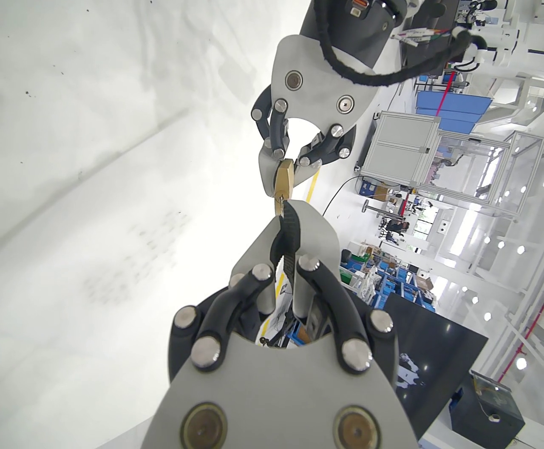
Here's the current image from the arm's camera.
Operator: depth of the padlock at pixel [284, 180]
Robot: 0.171 metres
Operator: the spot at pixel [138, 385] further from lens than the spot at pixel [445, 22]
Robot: no
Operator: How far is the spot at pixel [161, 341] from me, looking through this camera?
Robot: 0.326 metres
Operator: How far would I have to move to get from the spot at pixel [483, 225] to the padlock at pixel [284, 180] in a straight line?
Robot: 8.332 metres
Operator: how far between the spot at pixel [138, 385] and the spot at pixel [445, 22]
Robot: 4.730 metres
